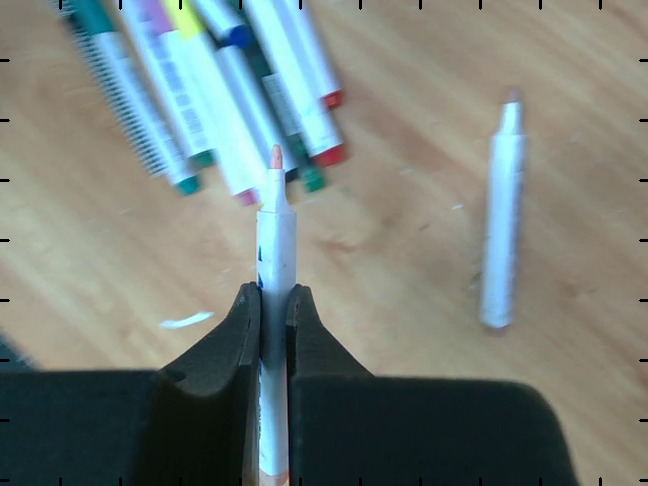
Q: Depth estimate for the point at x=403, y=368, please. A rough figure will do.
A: ~23 cm
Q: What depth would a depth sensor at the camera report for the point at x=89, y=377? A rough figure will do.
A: ~3 cm
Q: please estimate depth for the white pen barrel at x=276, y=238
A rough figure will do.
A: ~13 cm
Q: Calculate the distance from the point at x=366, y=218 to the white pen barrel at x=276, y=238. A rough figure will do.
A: ~9 cm
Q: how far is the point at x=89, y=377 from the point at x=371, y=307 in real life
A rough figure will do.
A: ~20 cm
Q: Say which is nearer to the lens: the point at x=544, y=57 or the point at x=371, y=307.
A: the point at x=544, y=57
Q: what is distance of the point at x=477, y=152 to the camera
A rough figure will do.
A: ~20 cm
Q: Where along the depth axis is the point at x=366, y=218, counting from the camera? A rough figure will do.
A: ~22 cm
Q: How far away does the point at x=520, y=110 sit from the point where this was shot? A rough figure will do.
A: ~19 cm
